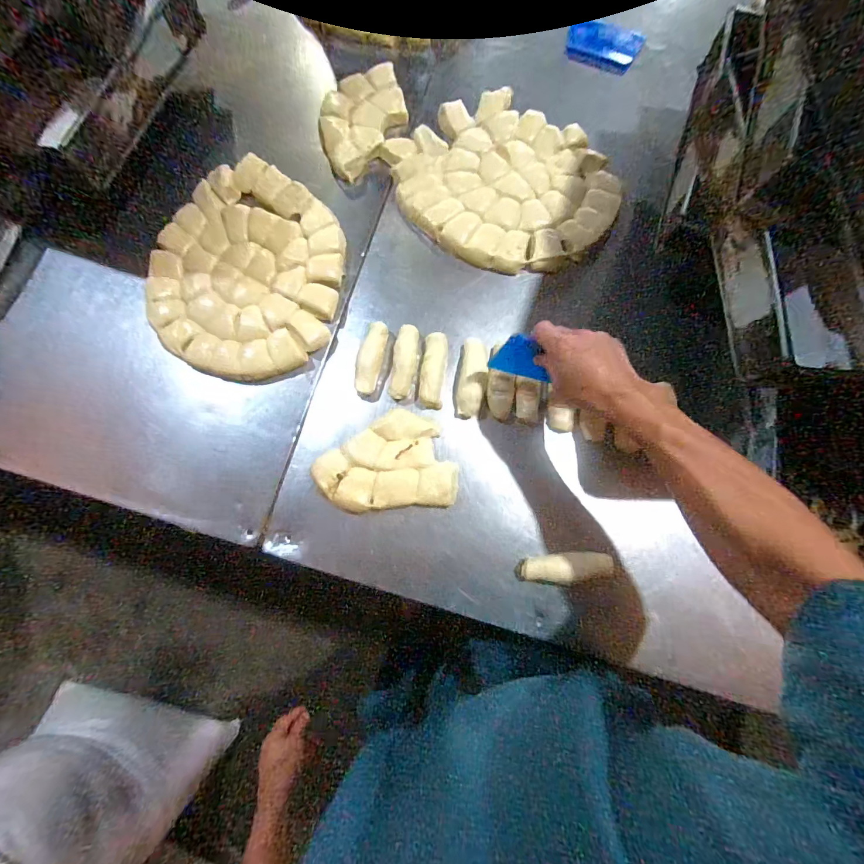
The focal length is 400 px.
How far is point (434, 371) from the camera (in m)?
0.540
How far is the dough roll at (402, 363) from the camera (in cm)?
55.3
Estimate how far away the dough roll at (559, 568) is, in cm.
49.5
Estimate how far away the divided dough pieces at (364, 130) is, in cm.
63.8
